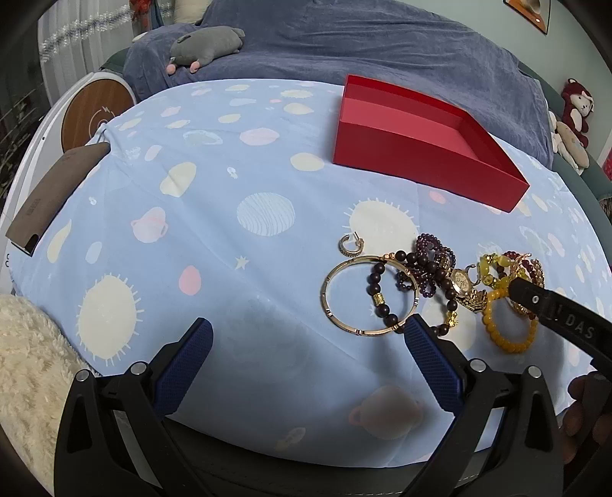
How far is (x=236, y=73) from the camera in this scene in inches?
28.69

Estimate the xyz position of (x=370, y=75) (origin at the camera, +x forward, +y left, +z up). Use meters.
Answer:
(0.717, -0.252, 0.676)

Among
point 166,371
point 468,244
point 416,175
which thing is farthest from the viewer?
point 416,175

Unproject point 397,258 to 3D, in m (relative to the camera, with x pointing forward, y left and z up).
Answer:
(0.156, -0.063, -0.007)

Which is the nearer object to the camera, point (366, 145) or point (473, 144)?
point (366, 145)

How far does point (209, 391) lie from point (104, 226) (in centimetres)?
17.8

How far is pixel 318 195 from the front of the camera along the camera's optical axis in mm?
195

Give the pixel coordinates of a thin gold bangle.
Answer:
(344, 268)

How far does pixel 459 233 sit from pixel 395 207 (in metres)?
0.067

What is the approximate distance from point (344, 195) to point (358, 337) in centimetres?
11.9

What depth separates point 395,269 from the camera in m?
0.157

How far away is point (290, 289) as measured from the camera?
144mm

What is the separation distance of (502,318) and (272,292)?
7.15 inches

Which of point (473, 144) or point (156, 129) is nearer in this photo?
point (156, 129)

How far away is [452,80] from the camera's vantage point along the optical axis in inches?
31.54

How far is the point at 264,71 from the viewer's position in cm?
72.5

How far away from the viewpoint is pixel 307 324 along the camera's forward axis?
13.1 centimetres

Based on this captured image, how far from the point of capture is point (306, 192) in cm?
19.7
